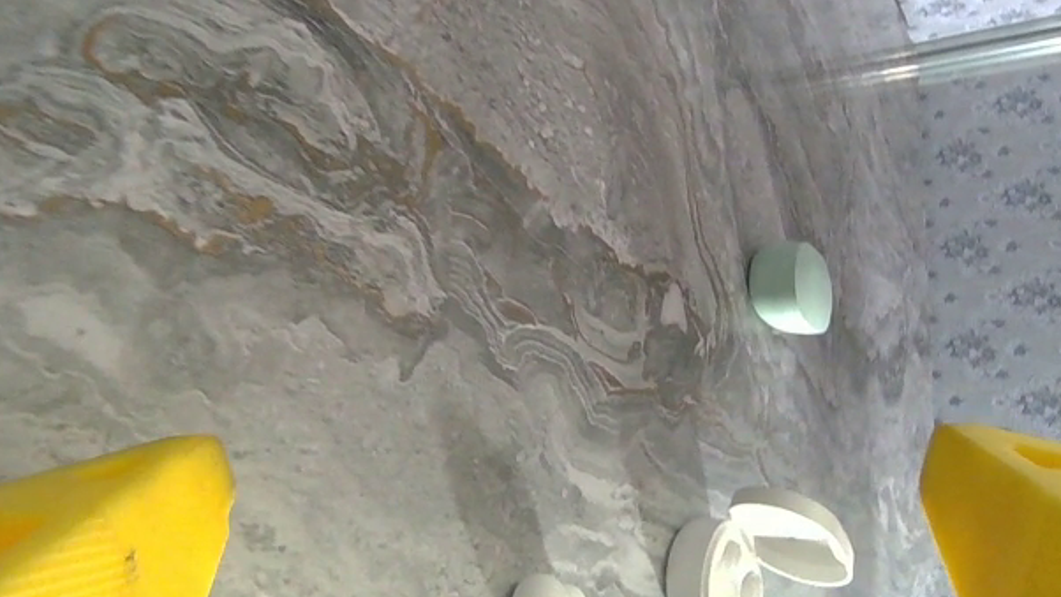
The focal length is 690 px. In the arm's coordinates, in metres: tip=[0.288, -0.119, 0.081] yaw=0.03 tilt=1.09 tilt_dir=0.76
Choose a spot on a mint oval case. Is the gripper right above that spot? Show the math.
Mint oval case: pixel (792, 287)
Where the gripper would land: (278, 429)
Gap right in the image ≈ 0.237 m
Gap up in the image ≈ 0.039 m
Image right, in the arm's axes = (cos(yaw), sin(yaw)) = (cos(0.03), sin(0.03)) = (1.000, 0.030)
Image up, in the arm's axes = (-sin(yaw), cos(yaw)) = (-0.030, 1.000)
Move = gap right * image right + gap up * image up = 0.237 * (1.000, 0.030) + 0.039 * (-0.030, 1.000) = (0.236, 0.046) m
New position = tip + move = (0.288, -0.119) + (0.236, 0.046) = (0.524, -0.073) m
Length of the move = sqrt(0.236^2 + 0.046^2) = 0.240 m
Lined up (within 0.02 m)? 0.240 >= 0.02, so no
